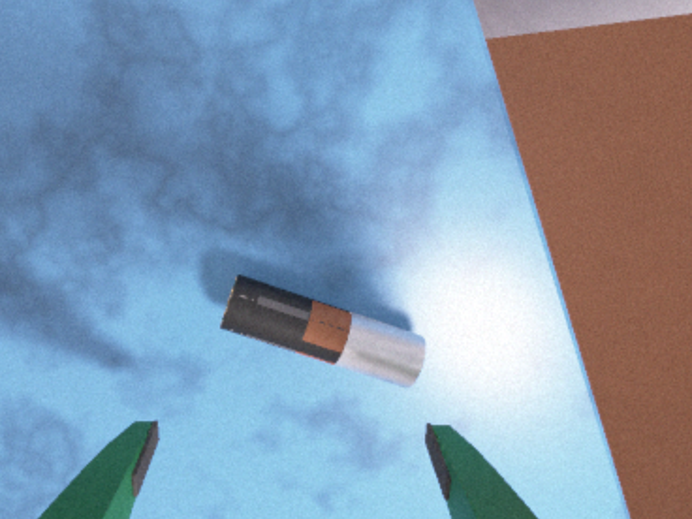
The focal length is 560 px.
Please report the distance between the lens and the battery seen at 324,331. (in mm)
Estimated at 173 mm.

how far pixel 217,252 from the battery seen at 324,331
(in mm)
About 44 mm, straight-line.

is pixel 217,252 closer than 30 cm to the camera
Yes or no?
yes

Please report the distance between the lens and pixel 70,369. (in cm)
18.9 cm from the camera.

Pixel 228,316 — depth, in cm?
16.8 cm from the camera.

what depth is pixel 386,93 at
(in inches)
That's 6.6 in.

